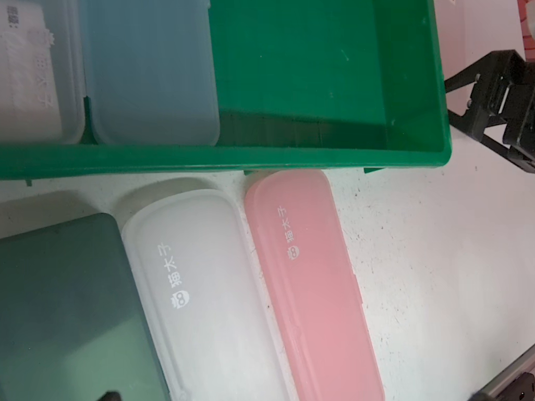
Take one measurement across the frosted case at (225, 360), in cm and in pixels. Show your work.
Real size ≈ 7.5 cm
Edges: (166, 378), (275, 345)
Size in pixels = √((275 - 166)² + (378 - 345)²) = 114 px
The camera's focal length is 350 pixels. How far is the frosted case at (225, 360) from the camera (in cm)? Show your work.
Distance = focal length · real size / size in pixels = 350 · 7.5 / 114 = 23.0 cm
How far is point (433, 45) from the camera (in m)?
0.319
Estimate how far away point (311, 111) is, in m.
0.299
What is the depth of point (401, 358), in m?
0.346
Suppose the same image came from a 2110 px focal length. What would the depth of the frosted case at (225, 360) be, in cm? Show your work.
Distance = focal length · real size / size in pixels = 2110 · 7.5 / 114 = 138.8 cm
